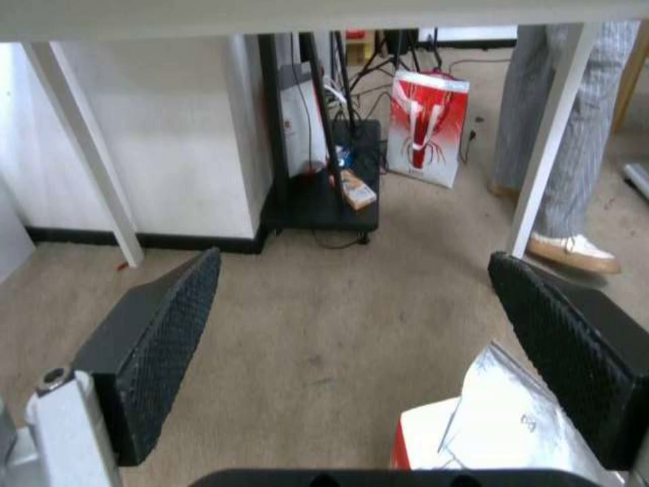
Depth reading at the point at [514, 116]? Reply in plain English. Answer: It's 1.129m away.
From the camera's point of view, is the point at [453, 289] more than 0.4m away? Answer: Yes
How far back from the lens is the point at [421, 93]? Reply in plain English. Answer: It's 1.231m away.
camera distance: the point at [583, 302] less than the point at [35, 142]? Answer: Yes
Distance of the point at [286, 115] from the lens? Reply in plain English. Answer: 1.087m or so.
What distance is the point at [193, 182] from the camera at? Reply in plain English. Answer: Approximately 1.023m.
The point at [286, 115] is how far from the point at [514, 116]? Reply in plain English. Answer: Straight line: 0.788m.
